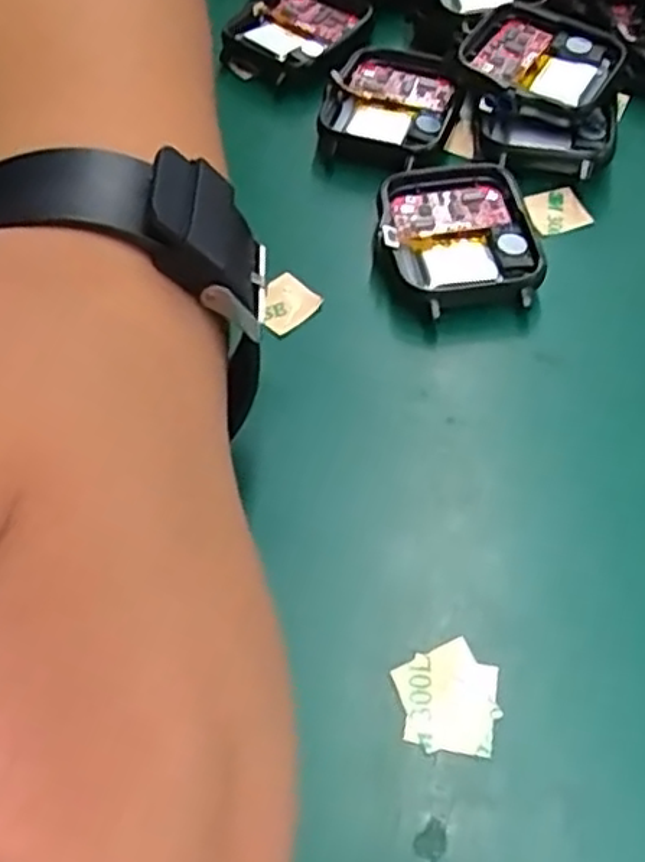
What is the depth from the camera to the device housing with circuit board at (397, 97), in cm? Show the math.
Opposite edges: (321, 104), (459, 104)
Actual size parallel to the image plane ≈ 4.1 cm
Size in pixels = 459 - 321 = 138 px
Focal length ≈ 840 px
Distance from the camera = focal length × actual size / size in pixels = 840 × 4.1 / 138 = 25.0 cm
